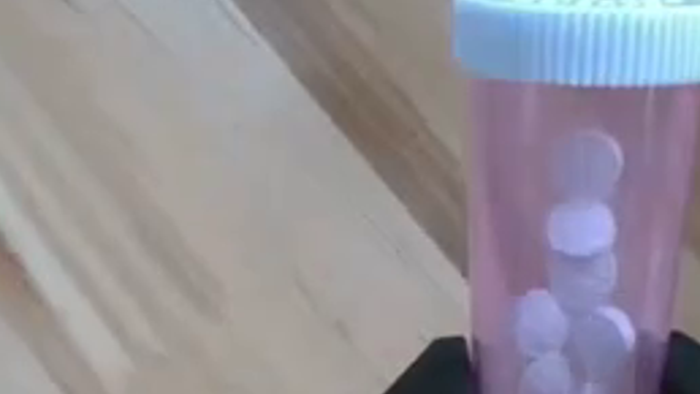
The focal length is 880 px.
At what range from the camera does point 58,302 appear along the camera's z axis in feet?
0.761

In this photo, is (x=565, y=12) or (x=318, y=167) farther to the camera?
(x=318, y=167)

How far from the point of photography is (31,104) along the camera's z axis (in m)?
0.243

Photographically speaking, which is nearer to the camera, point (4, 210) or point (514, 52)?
point (514, 52)

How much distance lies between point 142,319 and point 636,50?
0.172 meters

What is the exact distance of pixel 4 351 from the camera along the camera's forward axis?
0.771 ft

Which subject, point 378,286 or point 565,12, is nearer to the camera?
point 565,12

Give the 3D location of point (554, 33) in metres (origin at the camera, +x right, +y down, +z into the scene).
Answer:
(0.018, -0.014, 0.076)

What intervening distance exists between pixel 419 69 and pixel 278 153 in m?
0.040

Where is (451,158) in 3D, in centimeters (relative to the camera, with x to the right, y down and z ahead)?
(2.4, -0.9, 20.4)

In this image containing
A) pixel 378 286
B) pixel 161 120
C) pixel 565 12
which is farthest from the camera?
pixel 161 120

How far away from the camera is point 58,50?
0.243 metres

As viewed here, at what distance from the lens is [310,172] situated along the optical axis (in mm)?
215

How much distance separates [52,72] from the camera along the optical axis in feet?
0.796

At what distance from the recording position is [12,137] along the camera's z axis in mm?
244

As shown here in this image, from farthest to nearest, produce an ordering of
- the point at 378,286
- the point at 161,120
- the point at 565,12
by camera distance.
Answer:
the point at 161,120
the point at 378,286
the point at 565,12

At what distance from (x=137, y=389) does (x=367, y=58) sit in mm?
98

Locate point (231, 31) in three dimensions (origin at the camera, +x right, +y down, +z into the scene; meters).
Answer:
(-0.028, -0.041, 0.228)

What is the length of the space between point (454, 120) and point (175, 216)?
0.241ft

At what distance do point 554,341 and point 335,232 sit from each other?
0.127m

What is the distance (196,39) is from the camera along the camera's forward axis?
0.756 feet

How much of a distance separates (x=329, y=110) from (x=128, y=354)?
77 millimetres

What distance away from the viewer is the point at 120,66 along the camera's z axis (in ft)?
0.776
